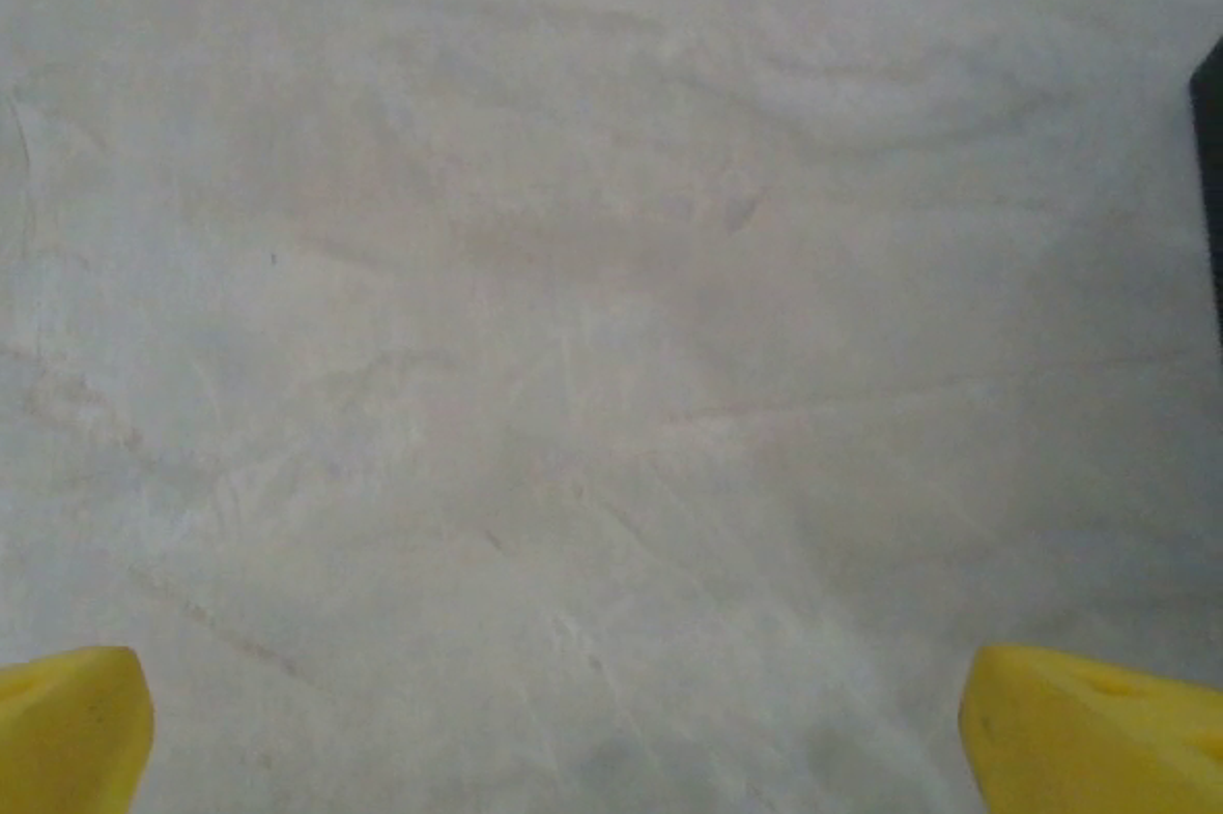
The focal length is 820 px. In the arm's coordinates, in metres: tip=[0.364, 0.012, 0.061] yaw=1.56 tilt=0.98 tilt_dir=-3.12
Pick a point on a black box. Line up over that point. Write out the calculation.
Black box: pixel (1213, 154)
Spot straight below the gripper: (567, 738)
Gap right in the picture ≈ 0.141 m
Gap up in the picture ≈ 0.113 m
Picture right, in the arm's axes = (cos(yaw), sin(yaw)) = (cos(1.56), sin(1.56)) = (0.011, 1.000)
Picture up, in the arm's axes = (-sin(yaw), cos(yaw)) = (-1.000, 0.011)
Move = gap right × picture right + gap up × picture up = 0.141 × (0.011, 1.000) + 0.113 × (-1.000, 0.011) = (-0.111, 0.142) m
Goal = tip + move = (0.364, 0.012) + (-0.111, 0.142) = (0.253, 0.154) m
Distance to move = √((-0.111)² + 0.142²) = 0.180 m
Lined up before moving (within 0.02 m)? 0.180 ≥ 0.02, so no
